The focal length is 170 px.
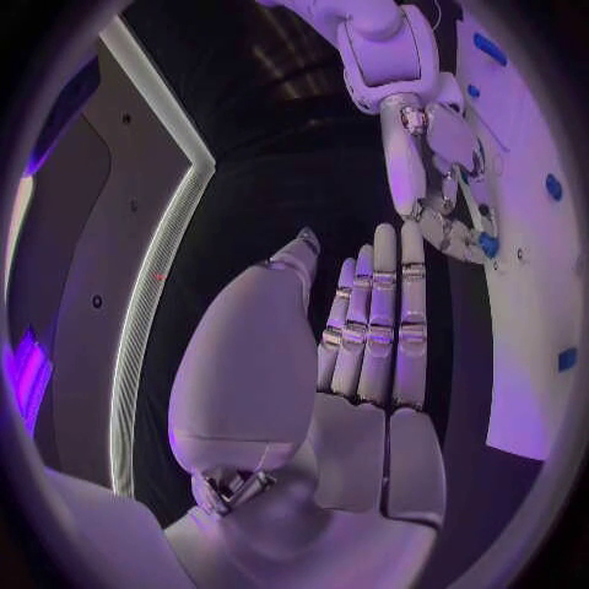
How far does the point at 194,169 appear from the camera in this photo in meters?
1.361

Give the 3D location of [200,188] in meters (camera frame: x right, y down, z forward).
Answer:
(-0.985, -0.881, 1.425)

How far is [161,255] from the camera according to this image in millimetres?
1215

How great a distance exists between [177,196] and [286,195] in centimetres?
121.2

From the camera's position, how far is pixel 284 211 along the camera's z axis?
2.809 feet

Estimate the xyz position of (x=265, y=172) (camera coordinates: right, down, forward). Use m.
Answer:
(-0.216, -0.692, 1.049)

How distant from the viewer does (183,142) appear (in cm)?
122.8

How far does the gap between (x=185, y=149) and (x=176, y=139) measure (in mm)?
151

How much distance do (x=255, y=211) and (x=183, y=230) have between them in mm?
929

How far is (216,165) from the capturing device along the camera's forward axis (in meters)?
1.516

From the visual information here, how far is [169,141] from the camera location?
3.721ft

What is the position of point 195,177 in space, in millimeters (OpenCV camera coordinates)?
(-1036, -973, 1378)

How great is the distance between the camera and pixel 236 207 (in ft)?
3.485

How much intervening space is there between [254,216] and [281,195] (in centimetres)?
18.9

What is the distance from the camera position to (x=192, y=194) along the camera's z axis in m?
1.373

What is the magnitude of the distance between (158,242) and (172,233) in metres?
0.145

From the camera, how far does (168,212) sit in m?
1.235
